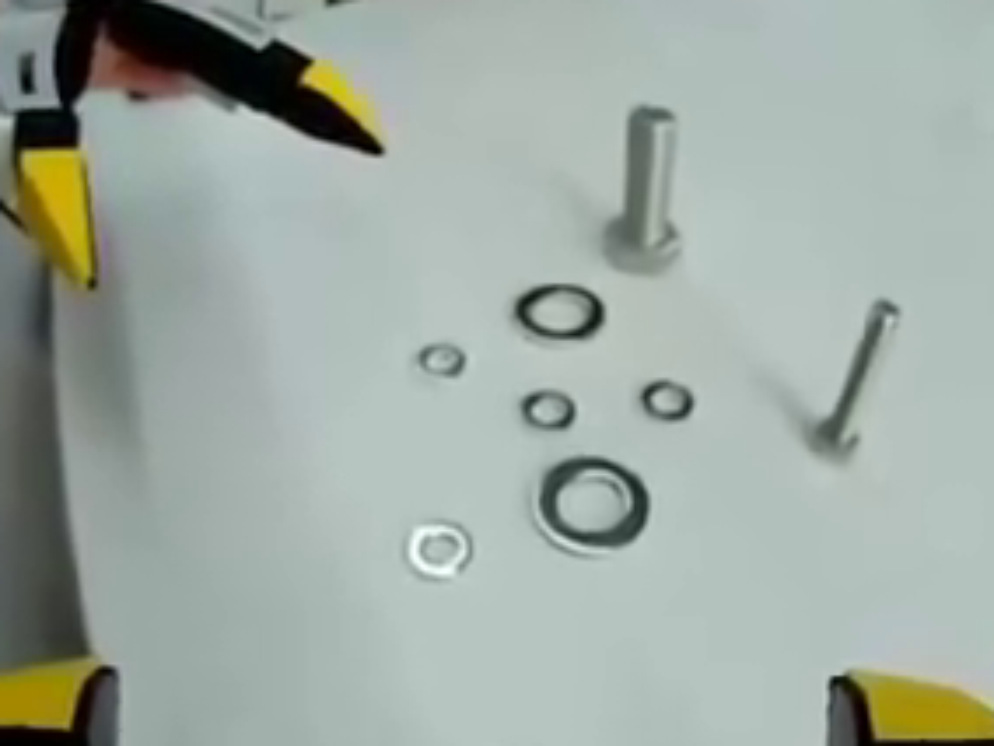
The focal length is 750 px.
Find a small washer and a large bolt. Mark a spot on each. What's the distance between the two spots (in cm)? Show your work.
Small washer: at (561, 313), depth ≈ 28.6 cm
Large bolt: at (638, 236), depth ≈ 29.5 cm
Difference across the image ≈ 4.7 cm
Depth difference = 29.5 − 28.6 = 0.9 cm
Straight-line distance = √(difference across the image² + depth difference²) = √(4.7² + 0.9²) = 4.8 cm
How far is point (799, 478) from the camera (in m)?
0.218
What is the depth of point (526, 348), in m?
0.273
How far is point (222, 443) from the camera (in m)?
0.252
